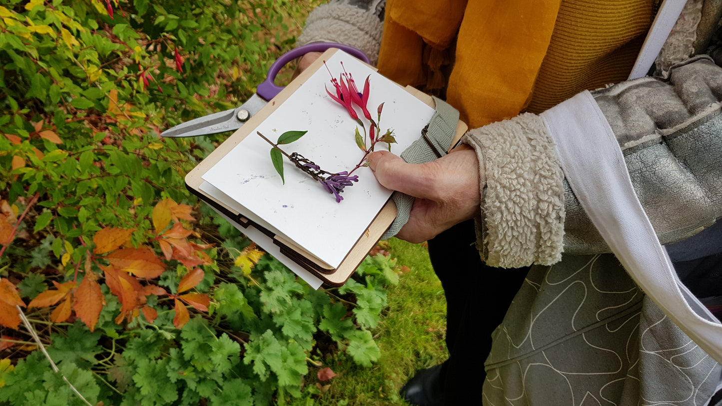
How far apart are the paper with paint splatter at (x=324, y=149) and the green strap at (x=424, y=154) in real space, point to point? 92 millimeters
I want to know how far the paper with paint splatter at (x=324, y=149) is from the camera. 459 millimeters
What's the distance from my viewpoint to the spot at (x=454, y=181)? 416 millimeters
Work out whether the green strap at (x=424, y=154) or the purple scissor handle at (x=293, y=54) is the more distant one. the purple scissor handle
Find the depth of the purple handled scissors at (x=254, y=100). 501 millimeters
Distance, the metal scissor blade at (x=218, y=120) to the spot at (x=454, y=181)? 227 millimeters
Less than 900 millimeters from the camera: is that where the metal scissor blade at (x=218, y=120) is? yes
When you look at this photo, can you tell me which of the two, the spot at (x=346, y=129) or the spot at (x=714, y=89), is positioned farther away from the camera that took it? the spot at (x=346, y=129)
